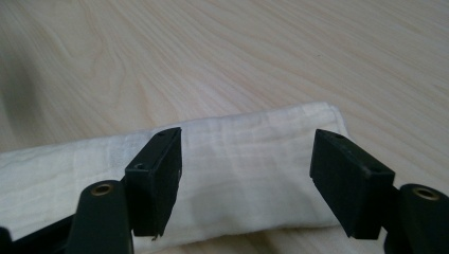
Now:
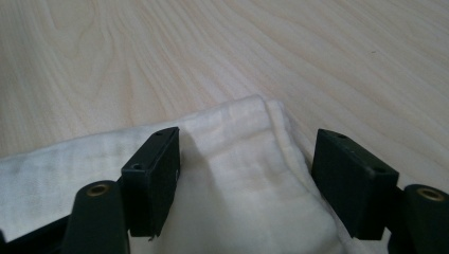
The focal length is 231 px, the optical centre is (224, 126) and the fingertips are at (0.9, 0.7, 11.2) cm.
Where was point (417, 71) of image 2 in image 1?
[349, 66]
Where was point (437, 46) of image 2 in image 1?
[359, 48]
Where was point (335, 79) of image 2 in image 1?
[295, 75]
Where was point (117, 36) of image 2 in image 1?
[125, 59]
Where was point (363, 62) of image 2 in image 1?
[313, 63]
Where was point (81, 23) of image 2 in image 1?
[92, 52]
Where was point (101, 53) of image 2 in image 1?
[114, 73]
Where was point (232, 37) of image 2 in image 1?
[217, 53]
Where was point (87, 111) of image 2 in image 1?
[112, 116]
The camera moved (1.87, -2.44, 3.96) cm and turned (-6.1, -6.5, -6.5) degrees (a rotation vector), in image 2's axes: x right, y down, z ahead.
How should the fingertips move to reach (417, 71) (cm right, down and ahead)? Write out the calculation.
Match in image 1: (349, 66)
Lens distortion: small
Corrected for the turn = (349, 66) rotated by (6.1, 6.5, 6.5) degrees = (399, 51)
Disparity in y = 51 - 71 = -20 px
Pixels from centre = 51 - 126 = -75 px
Depth = (focal length * move down - pixels from centre * move ahead) / disparity = (231 * (-2.44) - (-75) * 3.96) / (-20) = (-563.64 - (-297)) / (-20) = -266.64 / (-20) = 13.3 cm
Right of the camera ~ 11.3 cm
Down from the camera ~ -3.2 cm
Offset = (right, down, depth) - fingertips = (11.3, -3.2, 13.3) - (0.9, 0.7, 11.2) = (10.4, -3.9, 2.1) cm
Would closing now pinch that exact spot? no
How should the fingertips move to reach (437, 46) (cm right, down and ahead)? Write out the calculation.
Match in image 1: (359, 48)
Lens distortion: small
Corrected for the turn = (359, 48) rotated by (6.1, 6.5, 6.5) degrees = (414, 31)
Disparity in x = 414 - 437 = -23 px
Pixels from centre = 414 - 224 = 190 px
Depth = (focal length * move right - pixels from centre * move ahead) / disparity = (231 * 1.87 - 190 * 3.96) / (-23) = (431.97 - 752.4) / (-23) = -320.43 / (-23) = 13.9 cm
Right of the camera ~ 13.0 cm
Down from the camera ~ -4.9 cm
Offset = (right, down, depth) - fingertips = (13.0, -4.9, 13.9) - (0.9, 0.7, 11.2) = (12.1, -5.6, 2.7) cm
Would closing now pinch that exact spot? no
